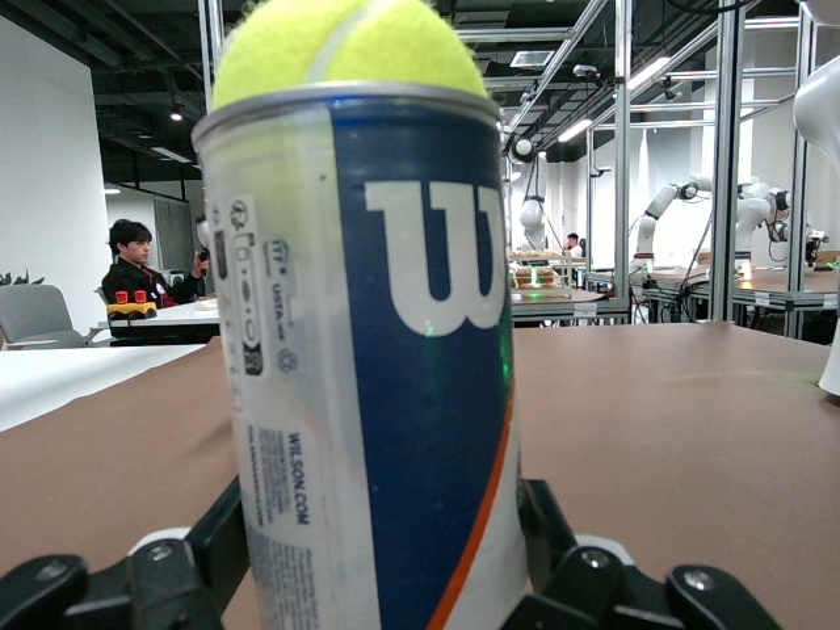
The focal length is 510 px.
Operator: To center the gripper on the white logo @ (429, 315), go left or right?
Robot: Right
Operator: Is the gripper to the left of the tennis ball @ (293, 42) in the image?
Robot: No
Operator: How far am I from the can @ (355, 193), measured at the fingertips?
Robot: About 11.1 cm
